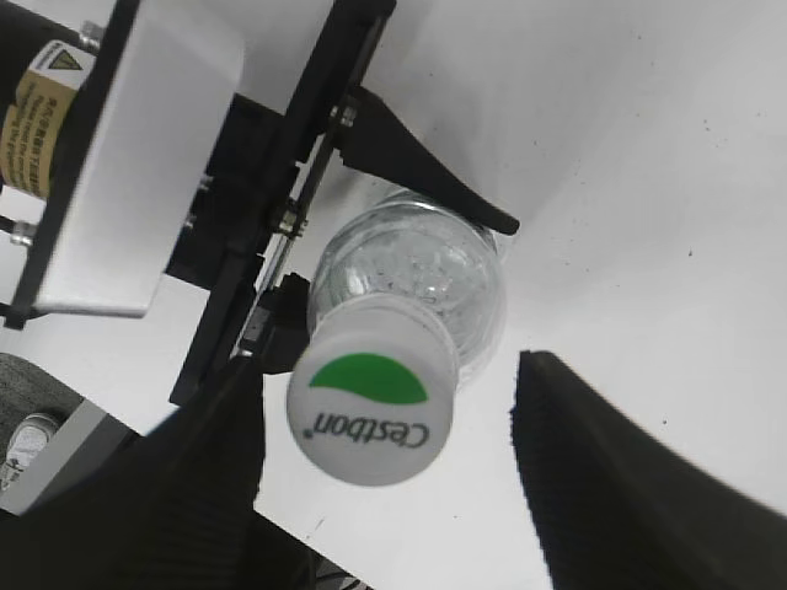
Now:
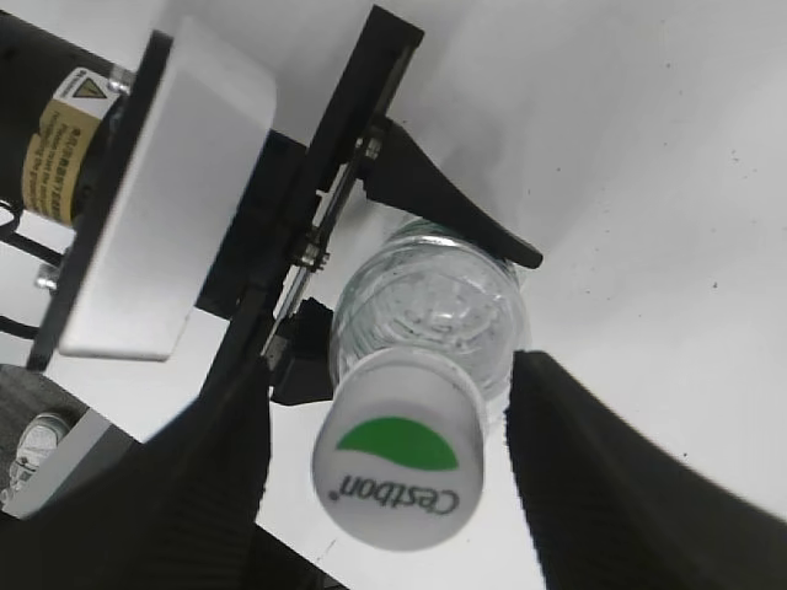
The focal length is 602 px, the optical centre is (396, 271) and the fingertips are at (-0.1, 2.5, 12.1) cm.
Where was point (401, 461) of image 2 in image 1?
[372, 396]
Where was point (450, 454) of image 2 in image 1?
[420, 388]
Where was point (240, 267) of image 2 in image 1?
[217, 233]
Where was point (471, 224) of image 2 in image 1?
[449, 190]
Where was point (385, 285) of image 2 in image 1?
[362, 244]
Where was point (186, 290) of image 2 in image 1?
[161, 244]
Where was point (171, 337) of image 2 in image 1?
[147, 293]
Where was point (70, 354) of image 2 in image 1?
[49, 310]
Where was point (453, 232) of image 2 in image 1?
[431, 200]
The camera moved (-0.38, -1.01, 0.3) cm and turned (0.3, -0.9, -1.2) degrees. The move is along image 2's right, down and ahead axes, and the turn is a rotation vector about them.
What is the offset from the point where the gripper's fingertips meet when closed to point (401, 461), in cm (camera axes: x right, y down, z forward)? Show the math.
In image 1: (372, 396)
Lens distortion: small
Corrected for the turn = (372, 396) rotated by (-0.3, 0.9, 1.2) degrees = (379, 399)
Parallax in y = 399 - 461 = -62 px
Pixels from centre = 399 - 271 = 128 px
Depth = (focal length * move down - pixels from centre * move ahead) / parallax = (602 * (-1.01) - 128 * 0.3) / (-62) = (-608.02 - 38.4) / (-62) = -646.42 / (-62) = 10.4 cm
Right of the camera = (x - centre x) * depth / focal length = (401 - 396) * 10.4 / 602 = 0.1 cm
Down from the camera = (y - centre y) * depth / focal length = (461 - 271) * 10.4 / 602 = 3.3 cm
Offset = (right, down, depth) - fingertips = (0.1, 3.3, 10.4) - (-0.1, 2.5, 12.1) = (0.2, 0.8, -1.7) cm
If I closed now, would that point be between the fingertips? yes
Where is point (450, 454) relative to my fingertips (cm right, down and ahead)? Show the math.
In image 1: (420, 388)
Lens distortion: small
Corrected for the turn = (420, 388) rotated by (-0.3, 0.9, 1.2) degrees = (427, 392)
Parallax in y = 392 - 454 = -62 px
Pixels from centre = 392 - 271 = 121 px
Depth = (focal length * move down - pixels from centre * move ahead) / parallax = (602 * (-1.01) - 121 * 0.3) / (-62) = (-608.02 - 36.3) / (-62) = -644.32 / (-62) = 10.4 cm
Right of the camera = (x - centre x) * depth / focal length = (450 - 396) * 10.4 / 602 = 0.9 cm
Down from the camera = (y - centre y) * depth / focal length = (454 - 271) * 10.4 / 602 = 3.2 cm
Offset = (right, down, depth) - fingertips = (0.9, 3.2, 10.4) - (-0.1, 2.5, 12.1) = (1.0, 0.7, -1.7) cm
If I closed now, would that point be between the fingertips? yes
